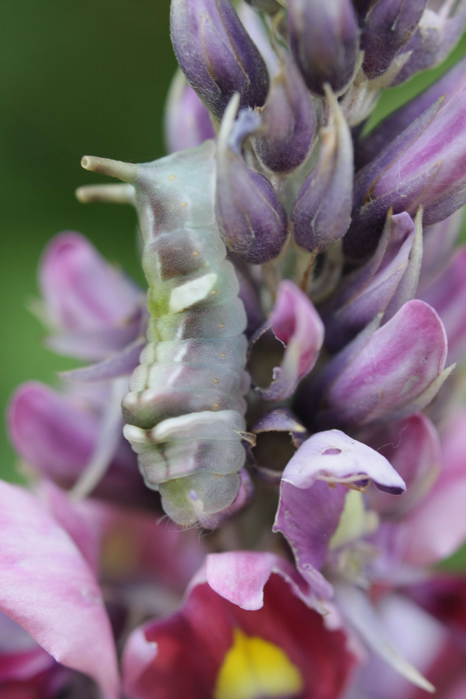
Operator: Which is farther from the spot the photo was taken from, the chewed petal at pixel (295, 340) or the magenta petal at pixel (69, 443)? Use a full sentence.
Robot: Comparing the chewed petal at pixel (295, 340) with the magenta petal at pixel (69, 443), the object at greater depth is the magenta petal.
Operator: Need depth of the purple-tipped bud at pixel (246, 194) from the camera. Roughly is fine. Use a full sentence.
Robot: Along the camera's viewing axis, the purple-tipped bud at pixel (246, 194) is 2 inches out.
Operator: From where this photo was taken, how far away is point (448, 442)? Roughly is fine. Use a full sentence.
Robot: As far as I can tell, point (448, 442) is 3 inches from the camera.
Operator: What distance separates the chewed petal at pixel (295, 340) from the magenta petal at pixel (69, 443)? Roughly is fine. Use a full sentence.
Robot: Between the chewed petal at pixel (295, 340) and the magenta petal at pixel (69, 443), the distance is 1 inch.
